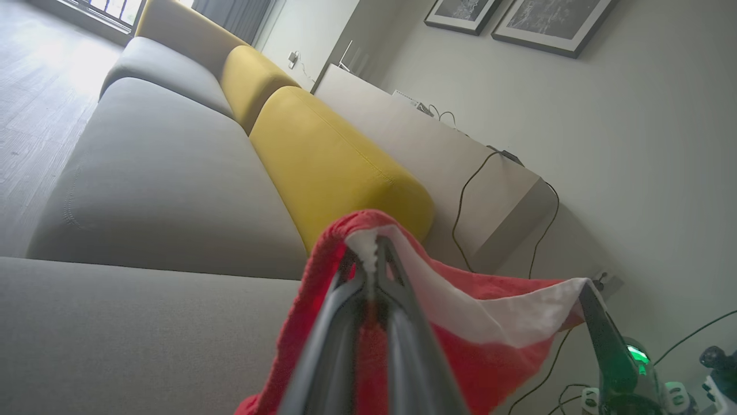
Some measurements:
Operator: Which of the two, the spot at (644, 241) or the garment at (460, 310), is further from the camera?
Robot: The spot at (644, 241) is more distant.
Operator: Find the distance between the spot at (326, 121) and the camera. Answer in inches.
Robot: 44.0 in.
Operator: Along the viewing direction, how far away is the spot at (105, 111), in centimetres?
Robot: Around 77.3 cm.
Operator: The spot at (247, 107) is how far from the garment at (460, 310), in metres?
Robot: Just about 1.667 m.
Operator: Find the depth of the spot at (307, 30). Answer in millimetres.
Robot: About 2214 mm.
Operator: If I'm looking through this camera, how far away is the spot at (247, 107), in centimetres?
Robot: Approximately 154.1 cm.
